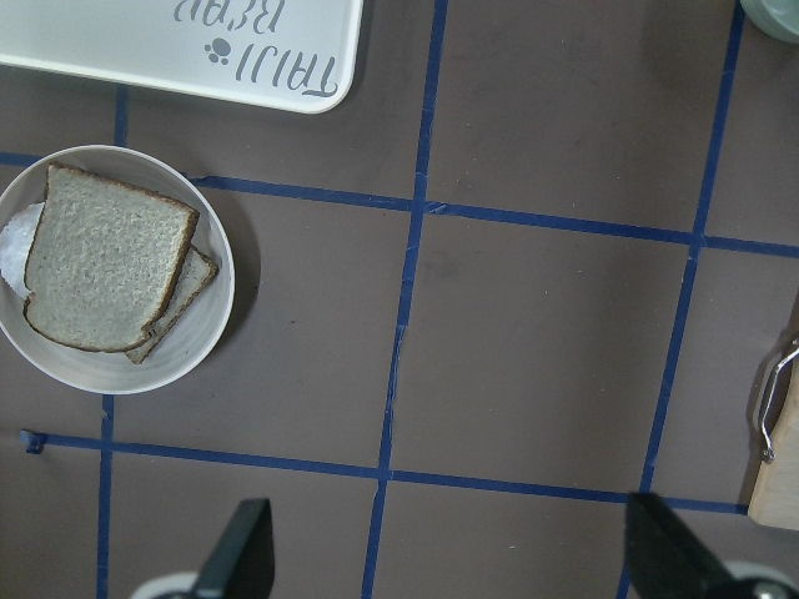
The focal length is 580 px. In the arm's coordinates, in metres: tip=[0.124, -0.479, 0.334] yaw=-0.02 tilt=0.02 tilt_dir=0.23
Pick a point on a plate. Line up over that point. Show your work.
Plate: at (101, 373)
Where the gripper would land: (409, 325)
Gap right in the image: about -0.257 m
Gap up in the image: about -0.031 m
Image right, in the arm's axes = (cos(yaw), sin(yaw)) = (cos(-0.02), sin(-0.02)) = (1.000, -0.020)
Image up, in the arm's axes = (-sin(yaw), cos(yaw)) = (0.020, 1.000)
Move = gap right * image right + gap up * image up = -0.257 * (1.000, -0.020) + (-0.031) * (0.020, 1.000) = (-0.258, -0.026) m
Goal = tip + move = (0.124, -0.479) + (-0.258, -0.026) = (-0.134, -0.505) m
Distance to move = sqrt((-0.258)^2 + (-0.026)^2) = 0.259 m
Lined up to begin with (within 0.02 m)? 0.259 >= 0.02, so no
